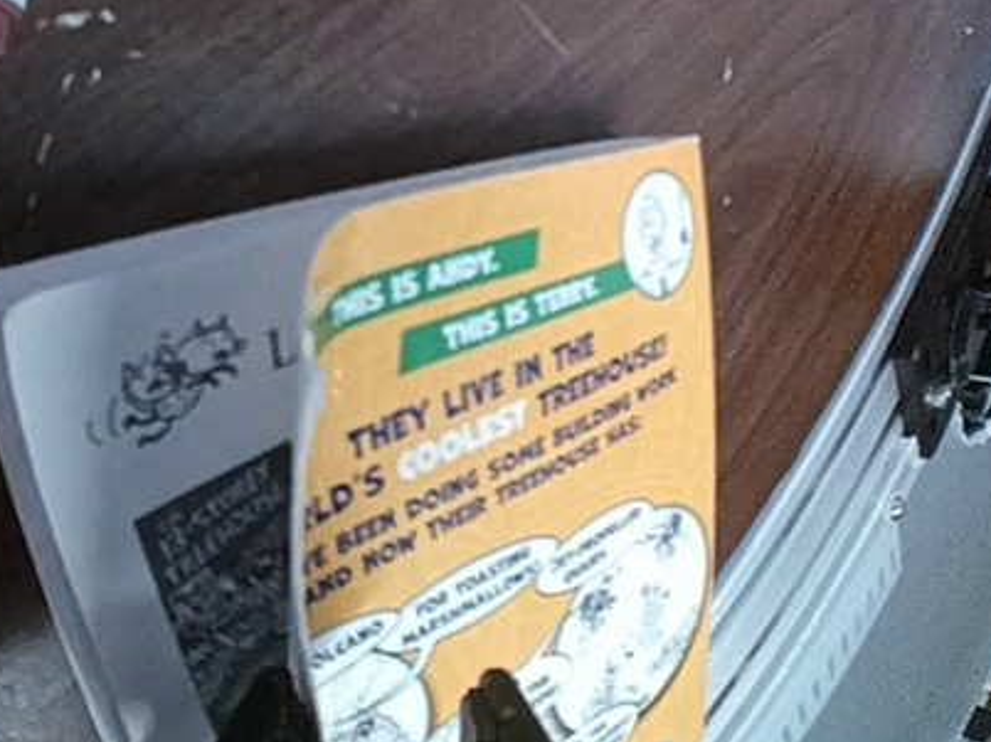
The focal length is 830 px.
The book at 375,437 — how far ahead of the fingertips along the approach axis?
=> 27 millimetres
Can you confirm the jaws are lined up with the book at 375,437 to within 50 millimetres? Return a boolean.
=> True
